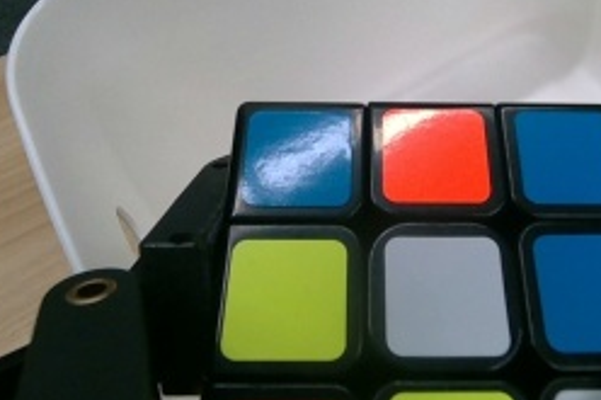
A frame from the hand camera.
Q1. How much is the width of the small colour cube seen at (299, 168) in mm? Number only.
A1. 19

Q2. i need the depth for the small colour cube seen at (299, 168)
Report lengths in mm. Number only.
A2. 80

